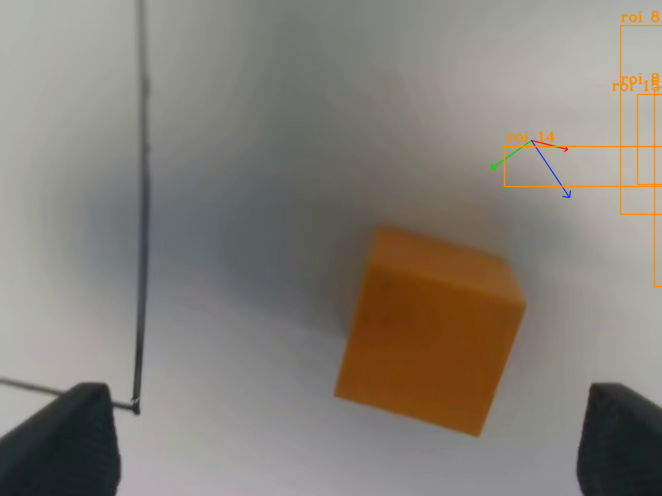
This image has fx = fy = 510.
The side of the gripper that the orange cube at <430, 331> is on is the right.
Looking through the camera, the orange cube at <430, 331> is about 14.1 cm away.
